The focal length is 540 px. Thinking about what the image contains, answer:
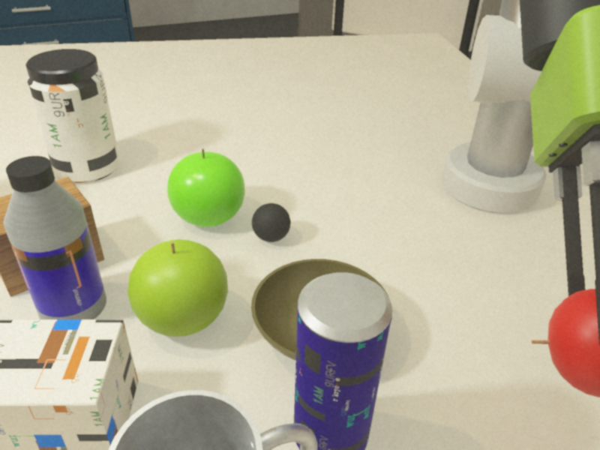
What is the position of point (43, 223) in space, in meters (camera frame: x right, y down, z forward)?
(-0.187, -0.001, 0.391)

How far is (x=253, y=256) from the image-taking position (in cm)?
53.2

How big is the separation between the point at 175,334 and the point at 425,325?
21.1 cm

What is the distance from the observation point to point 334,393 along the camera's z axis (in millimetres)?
308

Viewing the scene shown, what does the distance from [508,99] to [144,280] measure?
15.56 inches

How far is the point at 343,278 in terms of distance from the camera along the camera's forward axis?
1.027 ft

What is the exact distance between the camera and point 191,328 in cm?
42.0

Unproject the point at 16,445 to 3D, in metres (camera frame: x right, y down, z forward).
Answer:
(-0.179, 0.140, 0.340)

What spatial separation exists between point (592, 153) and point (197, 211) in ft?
1.16

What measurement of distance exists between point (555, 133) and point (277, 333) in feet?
0.84

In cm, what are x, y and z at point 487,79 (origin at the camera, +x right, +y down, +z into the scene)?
(18.3, -14.3, 52.6)

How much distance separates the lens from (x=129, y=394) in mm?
386

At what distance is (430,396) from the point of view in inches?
16.07

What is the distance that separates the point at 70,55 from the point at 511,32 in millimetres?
457

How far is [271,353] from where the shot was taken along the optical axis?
0.44 meters

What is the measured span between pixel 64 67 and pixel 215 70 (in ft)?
1.28

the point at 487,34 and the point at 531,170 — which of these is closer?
the point at 487,34

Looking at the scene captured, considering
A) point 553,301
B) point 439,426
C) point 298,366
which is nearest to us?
point 298,366

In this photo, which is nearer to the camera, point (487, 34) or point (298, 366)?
point (298, 366)

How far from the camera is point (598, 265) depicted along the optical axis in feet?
0.97

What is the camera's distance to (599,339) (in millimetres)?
301

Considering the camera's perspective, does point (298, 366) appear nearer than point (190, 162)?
Yes

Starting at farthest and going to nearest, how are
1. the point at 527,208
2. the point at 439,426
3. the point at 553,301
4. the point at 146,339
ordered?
the point at 527,208, the point at 553,301, the point at 146,339, the point at 439,426
